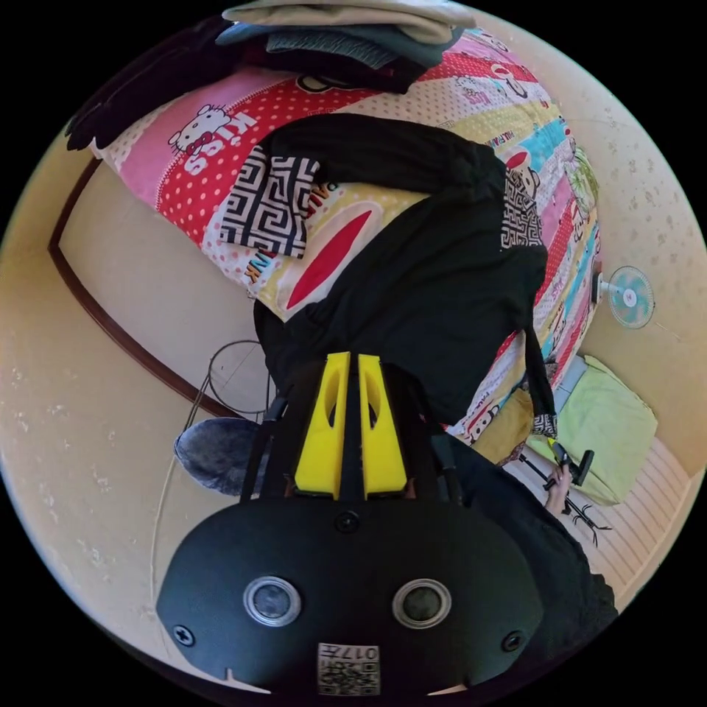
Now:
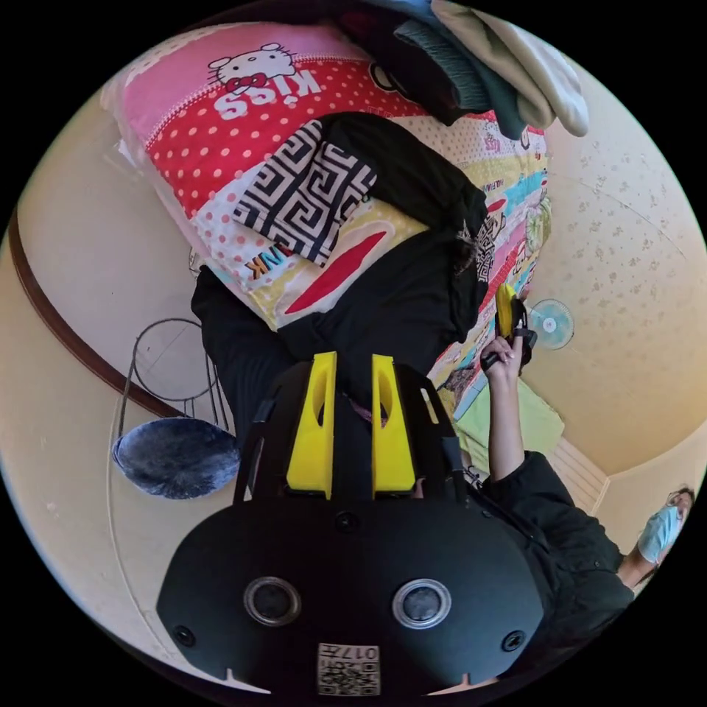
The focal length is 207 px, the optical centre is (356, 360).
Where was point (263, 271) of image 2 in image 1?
[257, 275]
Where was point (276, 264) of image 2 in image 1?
[265, 267]
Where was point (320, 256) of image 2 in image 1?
[295, 249]
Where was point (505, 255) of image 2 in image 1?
[556, 218]
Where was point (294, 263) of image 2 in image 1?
[280, 262]
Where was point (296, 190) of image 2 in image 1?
[260, 203]
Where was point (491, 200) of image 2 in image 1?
[506, 155]
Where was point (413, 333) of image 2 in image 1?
[451, 317]
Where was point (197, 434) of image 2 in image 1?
[245, 432]
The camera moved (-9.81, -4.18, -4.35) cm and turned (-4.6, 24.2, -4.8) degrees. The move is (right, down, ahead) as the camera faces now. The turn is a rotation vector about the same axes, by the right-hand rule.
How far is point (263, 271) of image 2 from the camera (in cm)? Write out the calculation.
Same point in image 1: (257, 275)
Lens distortion: too large to triangulate
Depth by eye: about 19.6 cm
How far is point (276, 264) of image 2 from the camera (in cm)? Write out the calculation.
Same point in image 1: (265, 267)
Lens distortion: too large to triangulate
Depth by eye: about 19.6 cm
